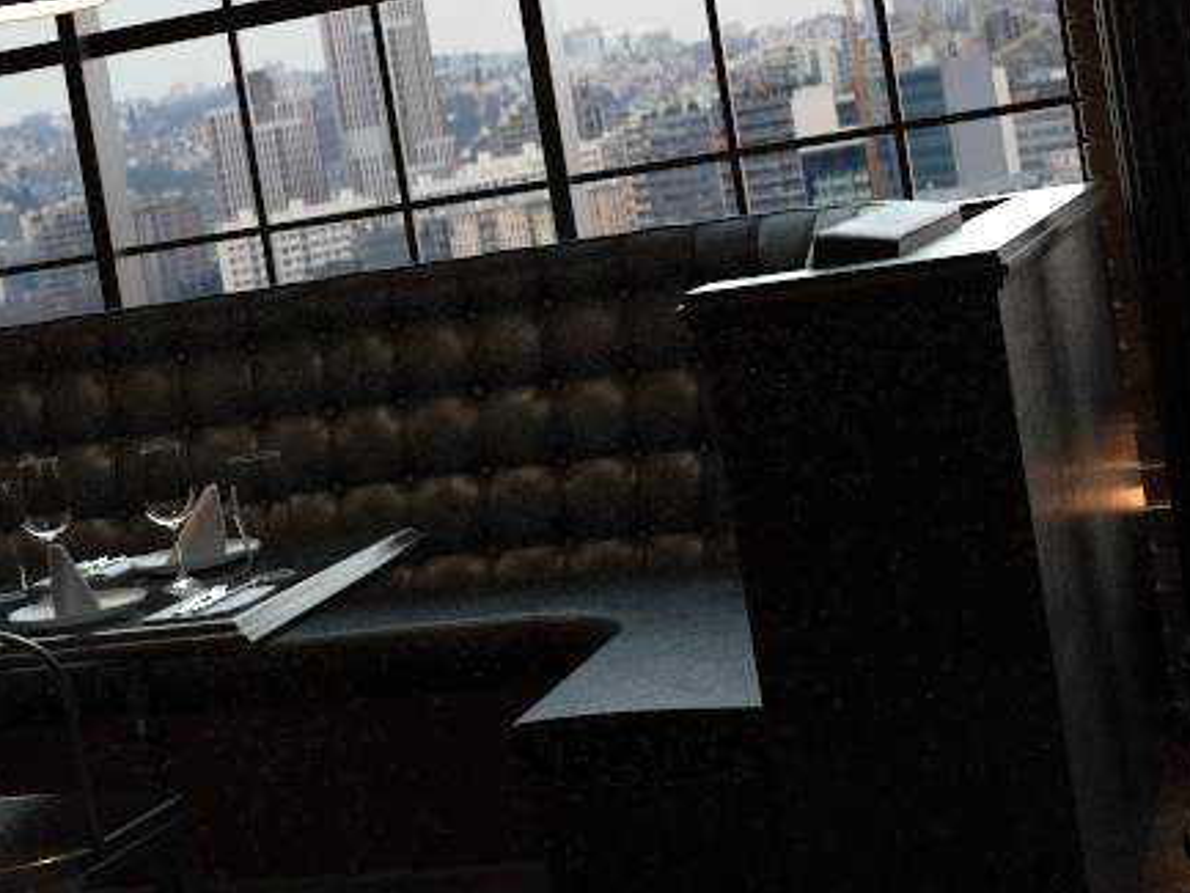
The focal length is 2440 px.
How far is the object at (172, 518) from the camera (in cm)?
420.8
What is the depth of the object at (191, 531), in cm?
447.7
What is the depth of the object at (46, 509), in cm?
432.9
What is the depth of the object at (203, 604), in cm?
396.6
